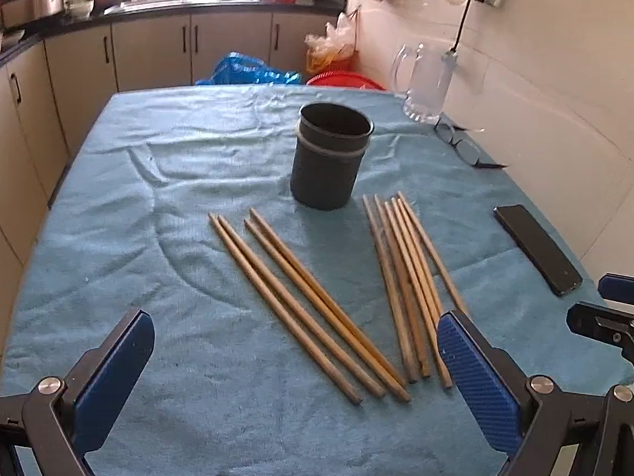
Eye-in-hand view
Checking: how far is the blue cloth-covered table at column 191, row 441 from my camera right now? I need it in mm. 183mm
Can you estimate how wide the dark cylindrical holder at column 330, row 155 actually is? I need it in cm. 7.2cm
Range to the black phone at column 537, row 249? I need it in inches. 14.3in
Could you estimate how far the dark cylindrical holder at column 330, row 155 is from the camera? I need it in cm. 33.1cm
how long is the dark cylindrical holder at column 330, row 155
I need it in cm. 12.5cm
